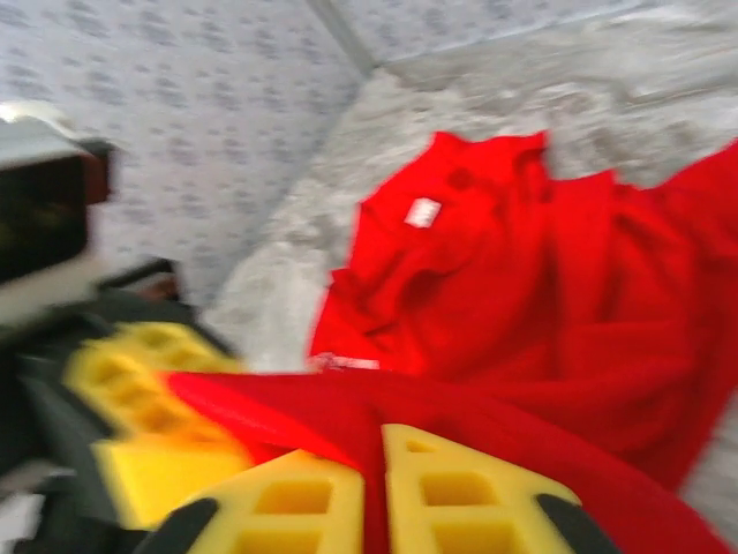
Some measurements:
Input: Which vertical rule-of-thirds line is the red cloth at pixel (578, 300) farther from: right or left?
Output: left
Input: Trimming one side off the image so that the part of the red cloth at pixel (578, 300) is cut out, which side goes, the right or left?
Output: right
